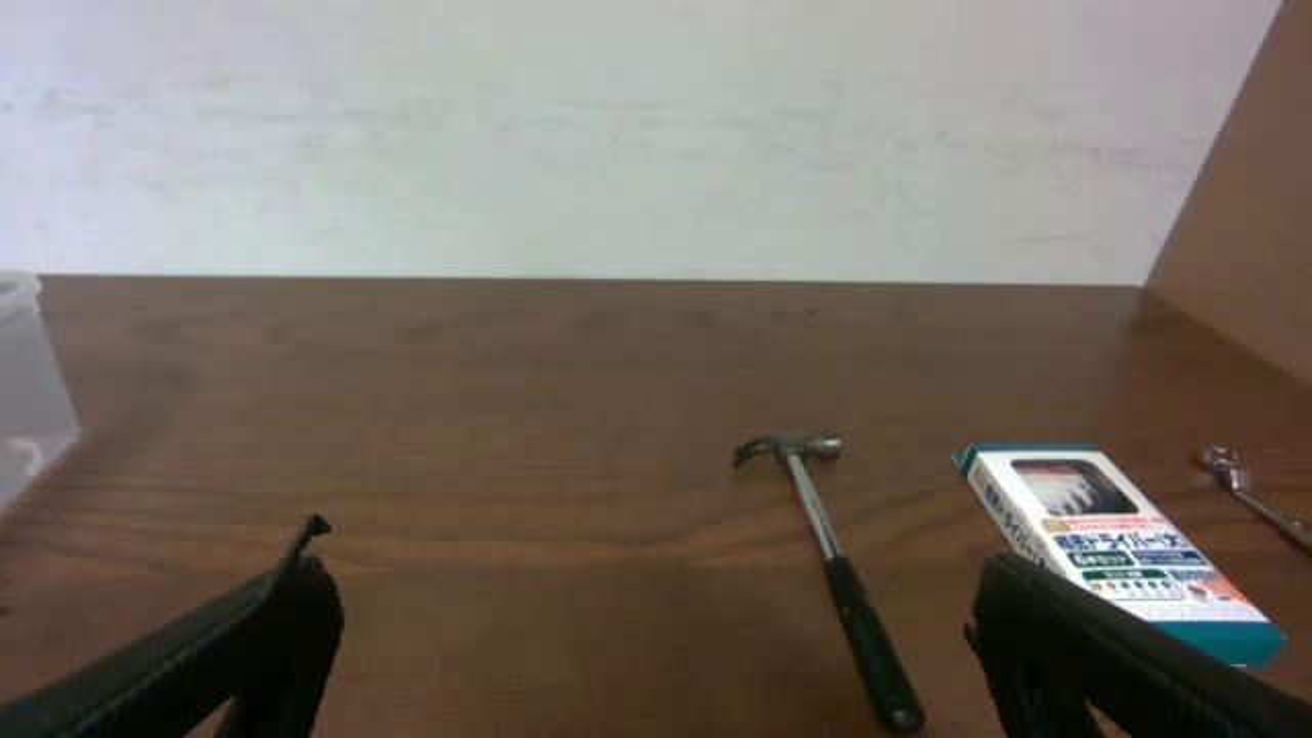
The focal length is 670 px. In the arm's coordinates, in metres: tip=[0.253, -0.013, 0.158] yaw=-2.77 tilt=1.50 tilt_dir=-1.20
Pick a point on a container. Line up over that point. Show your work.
Container: pixel (37, 419)
Where the gripper would land: below the picture
Offset right in the picture ≈ -0.325 m
Offset up in the picture ≈ 0.224 m
Picture right, in the arm's axes = (cos(yaw), sin(yaw)) = (cos(-2.77), sin(-2.77)) = (-0.932, -0.363)
Picture up, in the arm's axes = (-sin(yaw), cos(yaw)) = (0.363, -0.932)
Move = offset right · picture right + offset up · picture up = -0.325 · (-0.932, -0.363) + 0.224 · (0.363, -0.932) = (0.384, -0.091) m
New position = tip + move = (0.253, -0.013) + (0.384, -0.091) = (0.637, -0.104) m
Length of the move = √(0.384² + (-0.091)²) = 0.395 m
Lined up already (within 0.02 m)? 0.395 ≥ 0.02, so no
